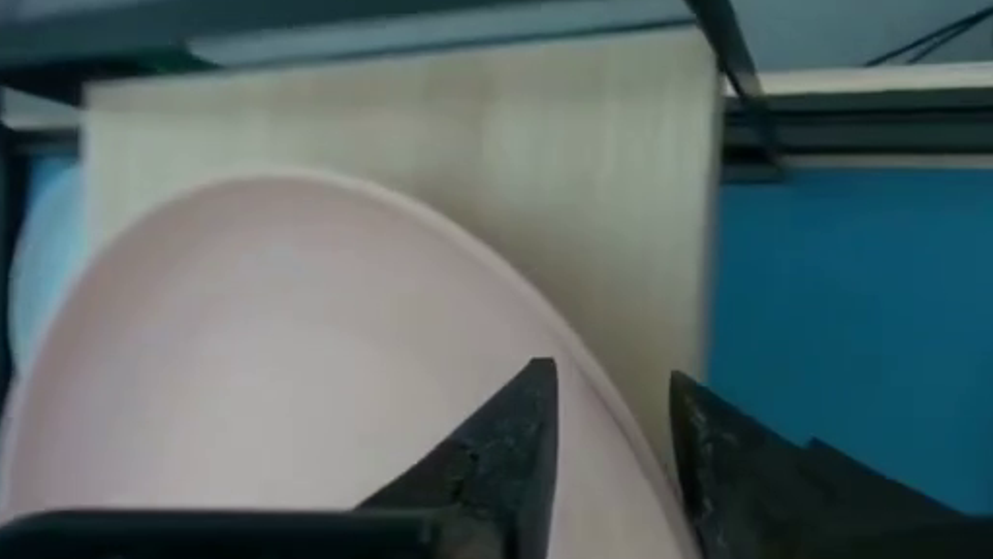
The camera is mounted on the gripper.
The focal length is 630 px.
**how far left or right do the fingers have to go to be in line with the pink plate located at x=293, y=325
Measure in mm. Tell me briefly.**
Best guess: 74 millimeters to the left.

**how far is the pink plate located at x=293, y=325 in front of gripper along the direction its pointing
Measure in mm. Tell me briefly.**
49 millimeters more.

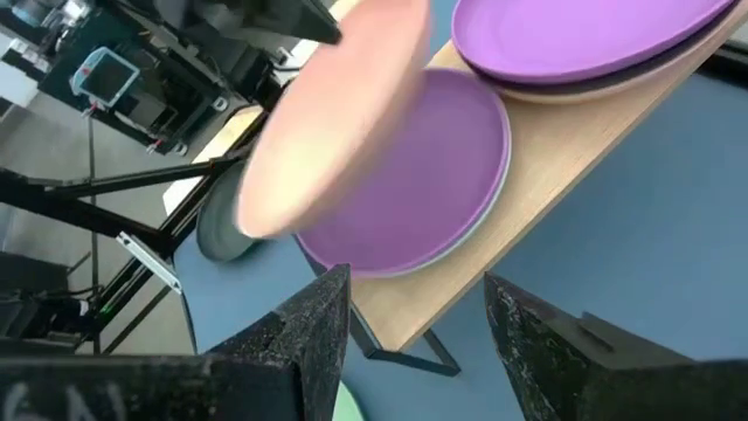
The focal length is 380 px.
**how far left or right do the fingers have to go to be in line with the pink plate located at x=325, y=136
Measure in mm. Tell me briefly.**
Best guess: 47 millimeters to the left.

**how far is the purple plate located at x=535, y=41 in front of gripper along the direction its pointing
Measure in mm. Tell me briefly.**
236 millimeters more.

